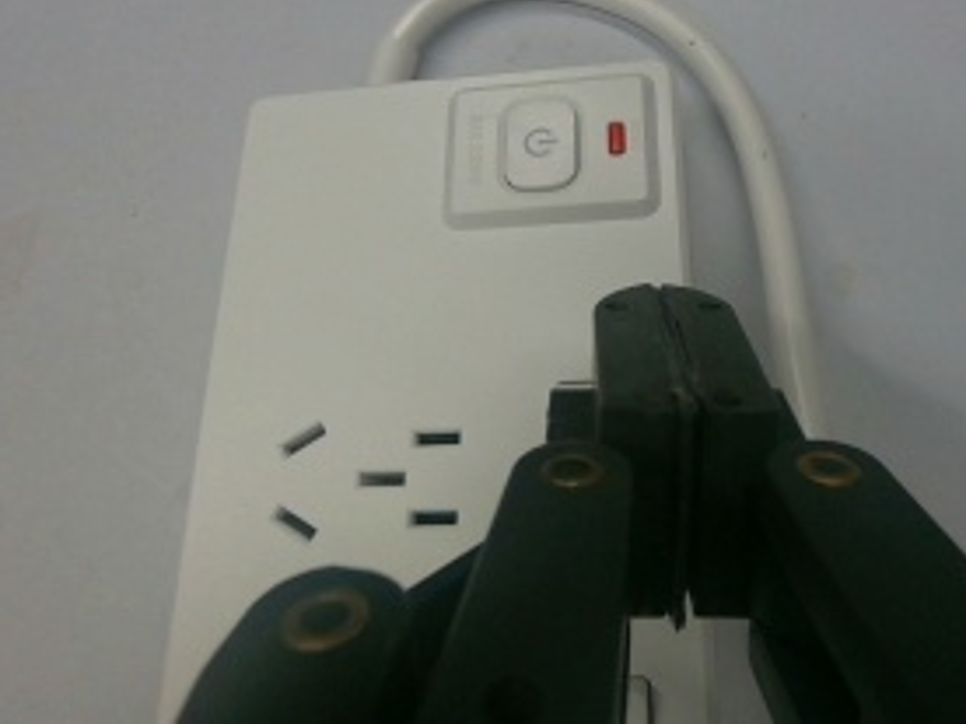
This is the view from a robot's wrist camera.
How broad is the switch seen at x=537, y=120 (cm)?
1.3 centimetres
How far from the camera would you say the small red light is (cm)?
13.6 centimetres
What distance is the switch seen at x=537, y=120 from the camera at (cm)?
13.9 centimetres
